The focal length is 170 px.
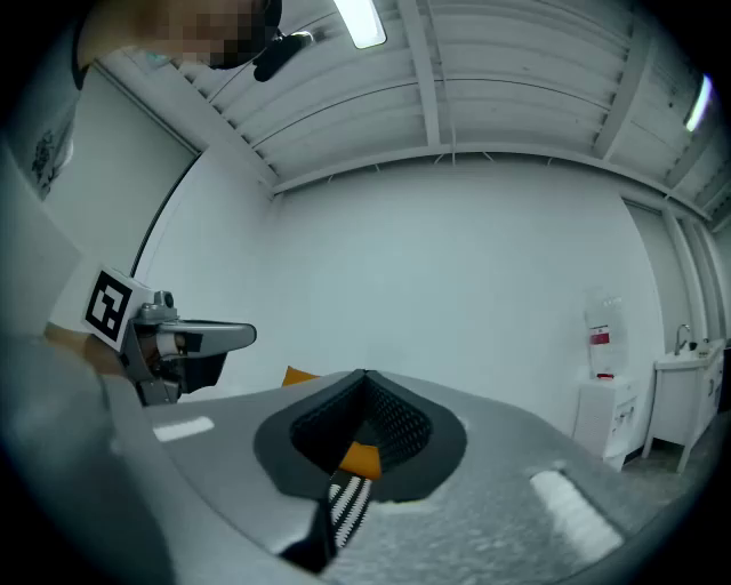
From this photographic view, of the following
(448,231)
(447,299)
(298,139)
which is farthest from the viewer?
(298,139)

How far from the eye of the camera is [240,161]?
136.1cm

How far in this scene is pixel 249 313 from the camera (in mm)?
1537

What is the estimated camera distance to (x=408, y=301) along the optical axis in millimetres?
1056

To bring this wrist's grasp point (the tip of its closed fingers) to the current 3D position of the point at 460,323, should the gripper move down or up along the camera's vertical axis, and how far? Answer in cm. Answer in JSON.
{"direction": "down", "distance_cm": 13.9}

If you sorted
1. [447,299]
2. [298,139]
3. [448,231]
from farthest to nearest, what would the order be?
[298,139] > [448,231] > [447,299]

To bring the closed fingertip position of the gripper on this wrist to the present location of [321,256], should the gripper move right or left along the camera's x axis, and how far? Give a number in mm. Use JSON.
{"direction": "left", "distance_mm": 362}

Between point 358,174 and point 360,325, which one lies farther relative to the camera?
point 358,174

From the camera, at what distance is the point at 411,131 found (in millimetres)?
1158

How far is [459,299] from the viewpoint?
37.26 inches

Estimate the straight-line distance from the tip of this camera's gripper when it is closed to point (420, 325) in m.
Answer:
0.953

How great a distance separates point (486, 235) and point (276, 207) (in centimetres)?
217.2

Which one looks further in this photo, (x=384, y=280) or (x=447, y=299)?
(x=384, y=280)

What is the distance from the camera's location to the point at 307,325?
1.254 meters

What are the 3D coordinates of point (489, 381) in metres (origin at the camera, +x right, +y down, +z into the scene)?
(0.671, 0.493, 0.759)

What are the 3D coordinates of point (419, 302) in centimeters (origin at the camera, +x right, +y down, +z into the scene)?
(33.0, 7.3, 102.8)

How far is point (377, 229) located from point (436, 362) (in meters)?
1.017

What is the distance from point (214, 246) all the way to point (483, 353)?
7.370 ft

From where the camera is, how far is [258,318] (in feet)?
4.820

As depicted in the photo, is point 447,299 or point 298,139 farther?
point 298,139

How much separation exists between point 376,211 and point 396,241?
13.98 inches

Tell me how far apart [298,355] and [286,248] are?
1.033 metres

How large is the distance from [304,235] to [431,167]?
133.3 cm

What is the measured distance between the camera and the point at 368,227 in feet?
4.351

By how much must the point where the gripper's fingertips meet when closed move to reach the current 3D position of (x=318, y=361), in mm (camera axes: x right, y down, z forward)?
(-326, 446, 1031)

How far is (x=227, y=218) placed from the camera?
1.382m

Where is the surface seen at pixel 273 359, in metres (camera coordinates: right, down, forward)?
(-0.758, 0.568, 1.272)
